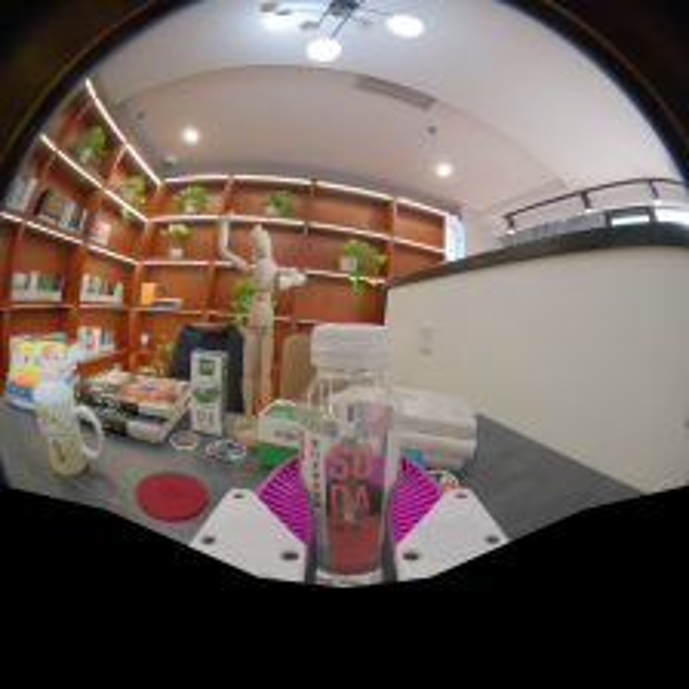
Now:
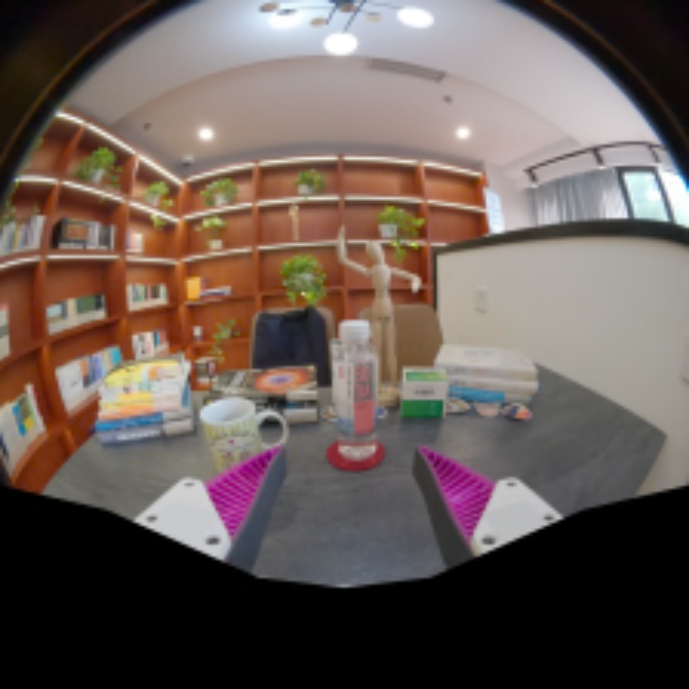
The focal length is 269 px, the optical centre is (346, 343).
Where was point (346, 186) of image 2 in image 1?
[314, 213]
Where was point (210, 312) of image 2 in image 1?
[159, 321]
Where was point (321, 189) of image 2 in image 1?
[288, 212]
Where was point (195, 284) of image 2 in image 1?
[149, 290]
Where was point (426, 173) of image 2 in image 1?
[398, 210]
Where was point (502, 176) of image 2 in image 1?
[479, 222]
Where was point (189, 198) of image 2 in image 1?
[162, 200]
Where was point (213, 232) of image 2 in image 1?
[177, 239]
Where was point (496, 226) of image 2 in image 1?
[455, 256]
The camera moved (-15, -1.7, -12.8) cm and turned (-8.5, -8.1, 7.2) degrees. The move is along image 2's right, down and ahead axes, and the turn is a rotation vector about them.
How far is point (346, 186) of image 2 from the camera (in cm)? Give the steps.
In image 1: (314, 213)
Lens distortion: too large to triangulate
Estimated depth ≈ 220.3 cm
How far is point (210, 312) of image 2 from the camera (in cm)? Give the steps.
In image 1: (159, 321)
Lens distortion: too large to triangulate
Estimated depth ≈ 238.8 cm
